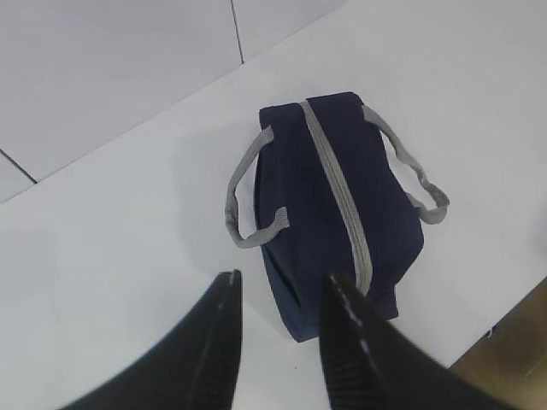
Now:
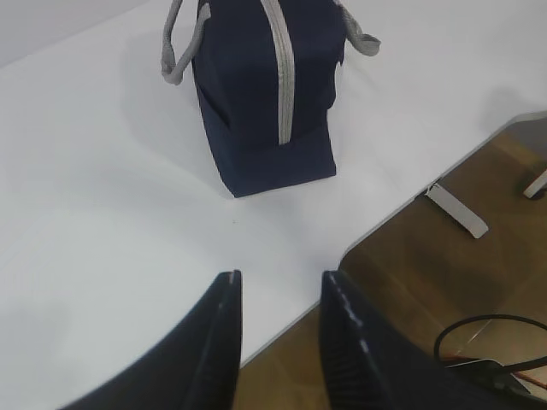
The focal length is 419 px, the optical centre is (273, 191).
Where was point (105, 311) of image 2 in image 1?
out of view
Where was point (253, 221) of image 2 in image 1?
[315, 368]
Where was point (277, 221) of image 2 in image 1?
hidden
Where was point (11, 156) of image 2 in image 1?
[74, 284]
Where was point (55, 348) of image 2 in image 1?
out of view
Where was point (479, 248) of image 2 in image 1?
hidden
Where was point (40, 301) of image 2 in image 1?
out of view
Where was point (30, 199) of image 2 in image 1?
[96, 336]
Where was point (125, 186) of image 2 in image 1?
hidden
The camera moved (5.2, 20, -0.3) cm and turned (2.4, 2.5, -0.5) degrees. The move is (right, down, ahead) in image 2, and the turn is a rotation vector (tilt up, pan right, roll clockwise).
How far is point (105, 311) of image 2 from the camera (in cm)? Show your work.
Same point in image 1: out of view, so can't triangulate
Depth ≈ 45.6 cm
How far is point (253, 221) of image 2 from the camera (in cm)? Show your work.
Same point in image 1: (315, 368)
Lens distortion: small
Without the rotation = (315, 368) rotated by (-2.4, -2.5, 0.5) degrees = (296, 389)
Disparity in y = 389 - 221 = 168 px
Pixels from centre = 389 - 191 = 198 px
Depth = (focal length * move down - pixels from centre * move ahead) / disparity = (419 * 20 - 198 * (-0.3)) / 168 = (8380 - (-59.4)) / 168 = 8439.4 / 168 = 50.2 cm
